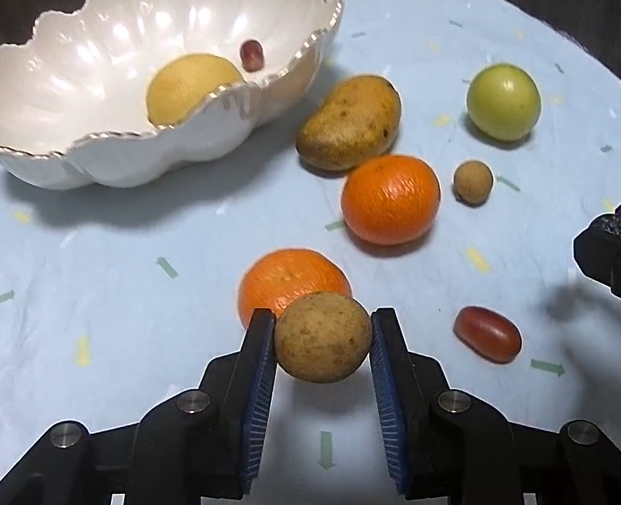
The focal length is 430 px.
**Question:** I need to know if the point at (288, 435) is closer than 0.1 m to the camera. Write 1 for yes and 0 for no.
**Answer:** 0

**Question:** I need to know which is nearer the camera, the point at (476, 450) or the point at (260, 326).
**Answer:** point at (476, 450)

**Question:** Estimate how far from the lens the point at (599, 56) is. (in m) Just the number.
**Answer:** 0.492

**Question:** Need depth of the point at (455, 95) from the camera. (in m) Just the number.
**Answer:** 0.284

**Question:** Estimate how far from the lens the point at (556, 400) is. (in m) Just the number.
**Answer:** 0.150

